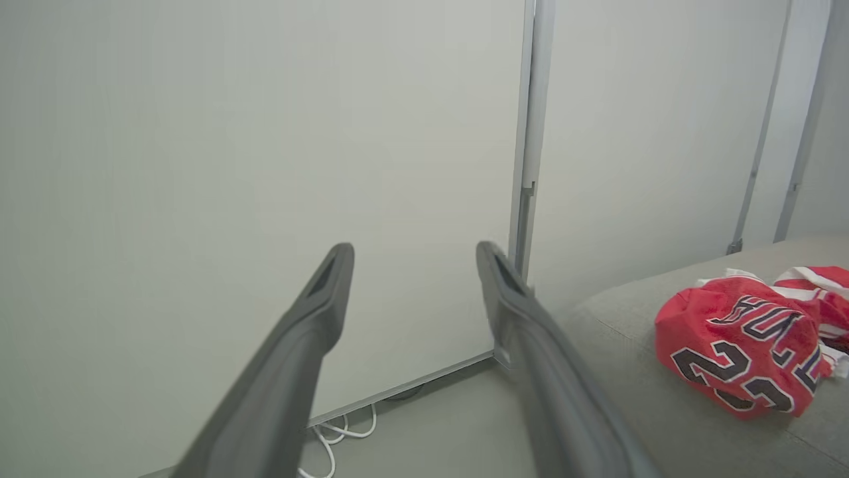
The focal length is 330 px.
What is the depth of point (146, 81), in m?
0.40
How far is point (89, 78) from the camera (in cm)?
37.4
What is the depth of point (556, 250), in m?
0.85
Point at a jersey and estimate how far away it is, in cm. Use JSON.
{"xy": [735, 342], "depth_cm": 31.8}
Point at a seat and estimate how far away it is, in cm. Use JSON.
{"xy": [637, 358], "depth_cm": 43.4}
